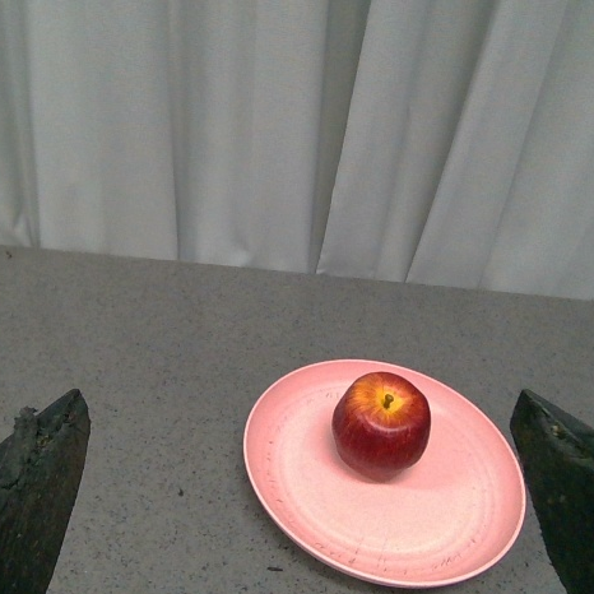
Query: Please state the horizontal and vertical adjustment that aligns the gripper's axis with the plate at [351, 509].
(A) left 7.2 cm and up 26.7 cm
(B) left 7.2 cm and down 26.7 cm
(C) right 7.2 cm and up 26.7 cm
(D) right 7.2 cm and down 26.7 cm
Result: D
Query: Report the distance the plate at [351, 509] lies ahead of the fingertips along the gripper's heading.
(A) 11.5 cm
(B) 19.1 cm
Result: B
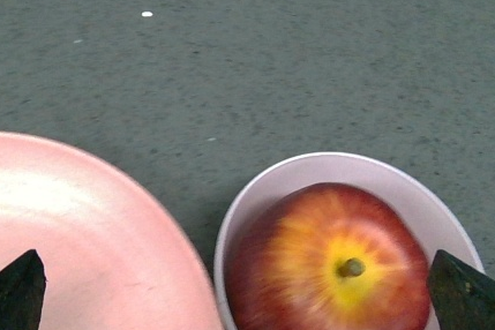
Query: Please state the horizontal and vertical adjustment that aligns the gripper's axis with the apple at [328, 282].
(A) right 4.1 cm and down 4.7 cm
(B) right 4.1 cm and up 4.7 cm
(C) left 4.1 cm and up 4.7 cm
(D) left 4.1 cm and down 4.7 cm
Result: A
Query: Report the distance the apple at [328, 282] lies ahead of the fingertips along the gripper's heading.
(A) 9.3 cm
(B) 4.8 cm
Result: B
